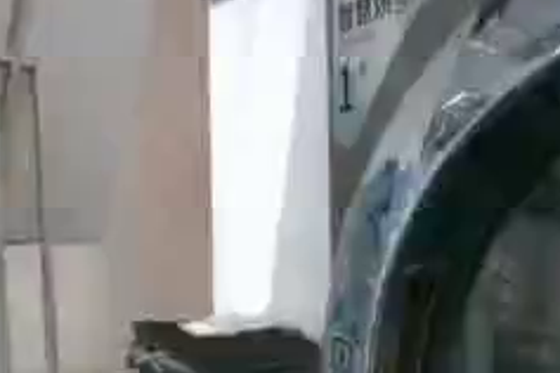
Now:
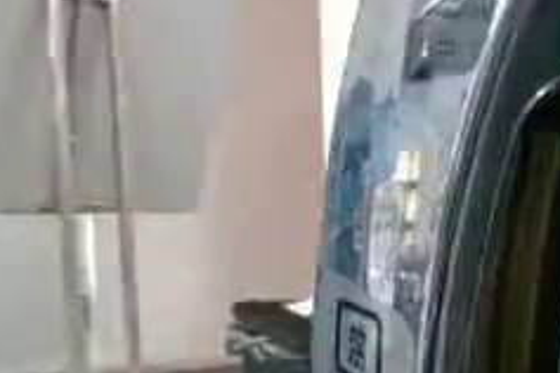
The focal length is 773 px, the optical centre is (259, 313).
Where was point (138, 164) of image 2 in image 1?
[55, 203]
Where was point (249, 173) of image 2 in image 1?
[136, 198]
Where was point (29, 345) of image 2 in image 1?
out of view
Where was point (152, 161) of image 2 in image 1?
[67, 201]
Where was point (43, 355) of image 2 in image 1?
out of view
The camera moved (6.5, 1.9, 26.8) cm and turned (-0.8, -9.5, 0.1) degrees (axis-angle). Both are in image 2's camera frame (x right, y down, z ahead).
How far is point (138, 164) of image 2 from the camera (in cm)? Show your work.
In image 1: (55, 203)
Lens distortion: small
With the camera's turn undone = (55, 203) rotated by (0.8, 9.5, -0.1) degrees = (187, 196)
Shift in x = 187 - 138 = 49 px
Pixels from centre = 187 - 259 = -72 px
Depth = (focal length * move right - pixels from centre * move ahead) / shift = (773 * 6.5 - (-72) * 26.8) / 49 = (5024.5 - (-1929.6)) / 49 = 6954.1 / 49 = 141.9 cm
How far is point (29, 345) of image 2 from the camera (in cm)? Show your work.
In image 1: out of view, so can't triangulate
Depth by eye: about 302.2 cm
